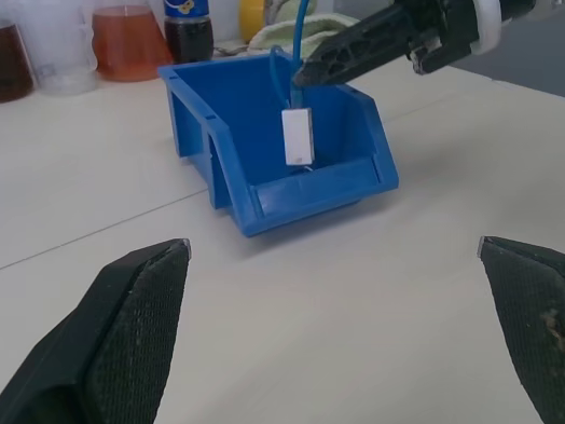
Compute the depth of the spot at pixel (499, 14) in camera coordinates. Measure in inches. 9.0
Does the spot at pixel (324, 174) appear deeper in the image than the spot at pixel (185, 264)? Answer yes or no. Yes.
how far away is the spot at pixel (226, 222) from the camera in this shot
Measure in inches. 12.4
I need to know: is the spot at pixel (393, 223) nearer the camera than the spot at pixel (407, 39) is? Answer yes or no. No.
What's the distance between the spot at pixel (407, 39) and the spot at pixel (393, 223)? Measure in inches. 4.9
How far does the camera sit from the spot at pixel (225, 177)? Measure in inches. 10.2
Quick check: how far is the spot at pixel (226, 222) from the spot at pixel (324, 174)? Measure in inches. 3.2
